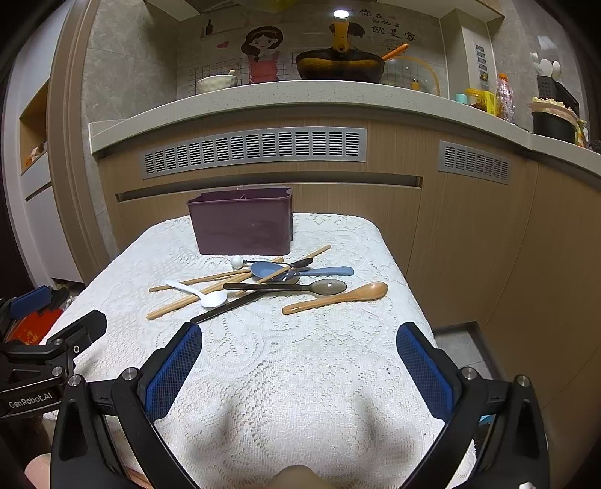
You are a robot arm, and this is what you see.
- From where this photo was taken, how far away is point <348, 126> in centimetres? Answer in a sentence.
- It's roughly 45.1 centimeters from the lens.
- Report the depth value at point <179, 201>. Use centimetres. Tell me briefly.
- Somewhere near 55.1 centimeters.
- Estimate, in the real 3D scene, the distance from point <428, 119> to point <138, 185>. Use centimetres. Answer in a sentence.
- I get 79.0 centimeters.
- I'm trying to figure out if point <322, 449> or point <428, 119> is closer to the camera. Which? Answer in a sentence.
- Pretty sure it's point <322, 449>.
